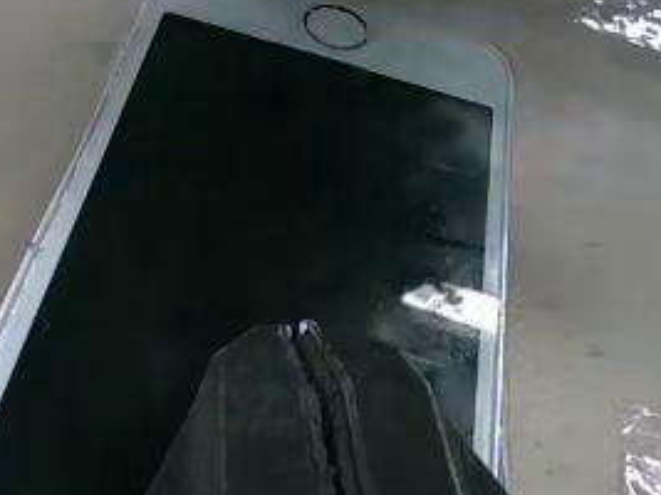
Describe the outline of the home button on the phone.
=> A round ring
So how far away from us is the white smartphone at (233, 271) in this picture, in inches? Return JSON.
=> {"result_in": 4.7}
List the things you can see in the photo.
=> A smartphone lies on a flat surface, with the gripper's jaws in front of it.
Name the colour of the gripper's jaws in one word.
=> Black
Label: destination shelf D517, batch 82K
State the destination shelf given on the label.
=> The destination shelf is D517.
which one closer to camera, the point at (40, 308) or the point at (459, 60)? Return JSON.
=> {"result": "point at (40, 308)"}
